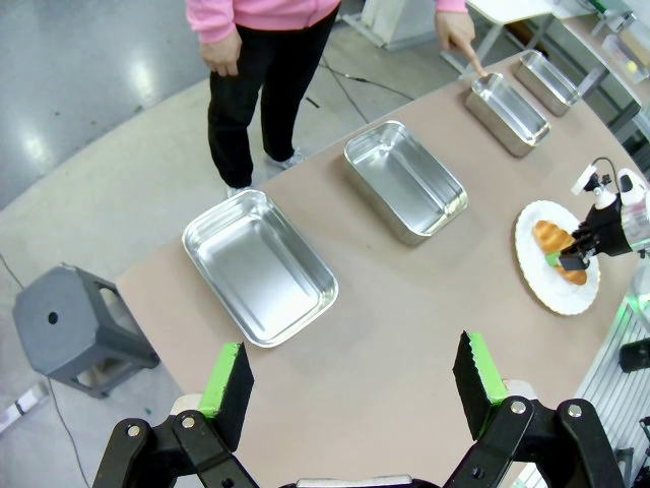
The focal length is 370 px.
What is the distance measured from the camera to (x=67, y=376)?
0.815 m

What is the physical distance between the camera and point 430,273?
53.4 centimetres

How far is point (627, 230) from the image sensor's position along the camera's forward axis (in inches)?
16.21

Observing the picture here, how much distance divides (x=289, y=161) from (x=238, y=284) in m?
1.203

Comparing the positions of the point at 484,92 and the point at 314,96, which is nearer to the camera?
the point at 484,92

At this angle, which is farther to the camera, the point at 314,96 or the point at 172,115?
the point at 314,96

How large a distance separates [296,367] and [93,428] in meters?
1.132

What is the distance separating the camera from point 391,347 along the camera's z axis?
19.04 inches

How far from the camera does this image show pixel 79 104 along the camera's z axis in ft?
5.118

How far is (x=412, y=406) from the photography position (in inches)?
18.02

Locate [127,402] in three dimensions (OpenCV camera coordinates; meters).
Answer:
(-0.714, 0.552, 1.122)

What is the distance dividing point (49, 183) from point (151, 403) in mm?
1139

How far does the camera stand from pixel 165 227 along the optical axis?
143.3 cm

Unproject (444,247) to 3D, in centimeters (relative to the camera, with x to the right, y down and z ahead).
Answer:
(18.7, -0.3, 55.6)

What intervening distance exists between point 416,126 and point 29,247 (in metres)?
1.635

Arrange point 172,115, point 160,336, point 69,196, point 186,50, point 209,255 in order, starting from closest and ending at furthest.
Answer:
1. point 160,336
2. point 209,255
3. point 69,196
4. point 172,115
5. point 186,50

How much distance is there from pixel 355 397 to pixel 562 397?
1.207 feet

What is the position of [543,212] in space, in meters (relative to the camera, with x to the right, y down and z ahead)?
(0.415, -0.069, 0.612)

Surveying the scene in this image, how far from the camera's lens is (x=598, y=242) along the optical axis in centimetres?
46.7

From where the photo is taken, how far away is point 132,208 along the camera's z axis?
1434mm

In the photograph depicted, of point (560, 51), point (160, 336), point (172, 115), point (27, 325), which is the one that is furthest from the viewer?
point (560, 51)

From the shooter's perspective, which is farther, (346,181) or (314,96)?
(314,96)

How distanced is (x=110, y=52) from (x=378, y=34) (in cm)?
166.5
